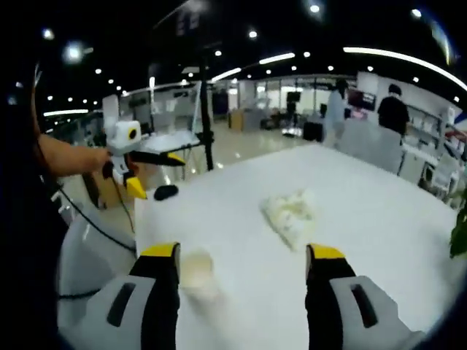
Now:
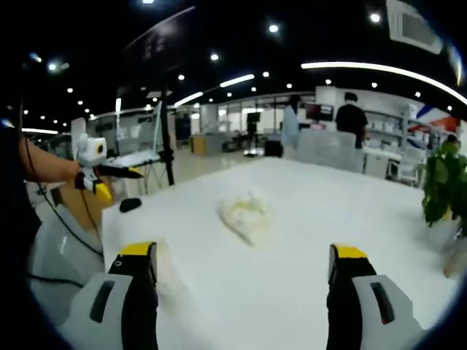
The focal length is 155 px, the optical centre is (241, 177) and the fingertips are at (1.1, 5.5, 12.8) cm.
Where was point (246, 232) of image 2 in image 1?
[291, 238]
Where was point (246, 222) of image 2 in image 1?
[293, 227]
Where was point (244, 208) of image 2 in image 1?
[292, 212]
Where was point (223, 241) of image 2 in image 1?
[265, 242]
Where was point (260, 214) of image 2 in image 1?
[307, 219]
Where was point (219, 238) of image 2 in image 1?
[261, 238]
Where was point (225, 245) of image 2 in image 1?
[267, 249]
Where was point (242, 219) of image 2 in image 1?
[289, 224]
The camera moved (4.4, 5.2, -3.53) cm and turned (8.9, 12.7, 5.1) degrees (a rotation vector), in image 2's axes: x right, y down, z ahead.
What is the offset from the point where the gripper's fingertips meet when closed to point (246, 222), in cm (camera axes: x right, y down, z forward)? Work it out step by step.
In image 1: (293, 227)
Lens distortion: too large to triangulate
Depth: about 33.3 cm
Right of the camera: about 1.1 cm
Down from the camera: about 10.0 cm
From the fingertips = (right, down, depth) - fingertips = (1.1, 10.0, 33.3) - (1.1, 5.5, 12.8) = (0.0, 4.5, 20.5) cm
Between the fingers? no
